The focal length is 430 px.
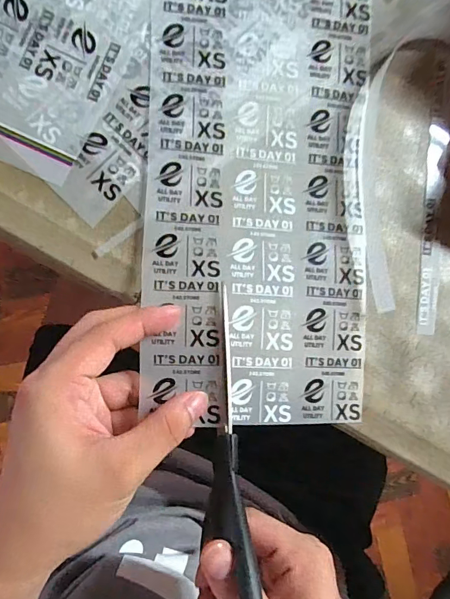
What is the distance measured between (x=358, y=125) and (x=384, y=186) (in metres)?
0.040

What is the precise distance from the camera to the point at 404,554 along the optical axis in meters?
1.033

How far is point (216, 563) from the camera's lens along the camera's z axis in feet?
0.580

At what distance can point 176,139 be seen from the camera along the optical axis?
25.6cm

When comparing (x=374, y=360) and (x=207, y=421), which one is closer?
(x=207, y=421)

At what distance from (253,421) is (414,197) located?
0.175m

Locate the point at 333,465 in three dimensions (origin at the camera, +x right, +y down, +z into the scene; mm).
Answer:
(111, 171, 421)

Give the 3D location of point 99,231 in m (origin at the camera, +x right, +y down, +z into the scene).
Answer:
(-0.071, -0.037, 0.245)

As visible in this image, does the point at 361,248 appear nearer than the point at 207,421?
No

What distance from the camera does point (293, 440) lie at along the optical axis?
1.375 feet

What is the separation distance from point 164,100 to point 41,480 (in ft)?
0.699

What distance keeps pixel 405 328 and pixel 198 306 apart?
5.25 inches

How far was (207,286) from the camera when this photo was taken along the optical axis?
242 millimetres

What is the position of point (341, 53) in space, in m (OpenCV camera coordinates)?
(0.071, -0.147, 0.280)

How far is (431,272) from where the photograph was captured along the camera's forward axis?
0.279 meters

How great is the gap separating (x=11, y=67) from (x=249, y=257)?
6.65 inches

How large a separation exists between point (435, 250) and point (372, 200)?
0.053 meters

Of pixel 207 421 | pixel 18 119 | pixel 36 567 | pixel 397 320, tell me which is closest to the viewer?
pixel 36 567

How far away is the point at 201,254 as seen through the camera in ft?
0.806

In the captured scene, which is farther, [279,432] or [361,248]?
[279,432]

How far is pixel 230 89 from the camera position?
26.5cm

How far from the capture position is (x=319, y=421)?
24.7 centimetres

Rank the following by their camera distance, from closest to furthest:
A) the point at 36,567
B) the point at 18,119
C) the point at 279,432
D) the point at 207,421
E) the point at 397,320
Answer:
the point at 36,567 < the point at 207,421 < the point at 18,119 < the point at 397,320 < the point at 279,432
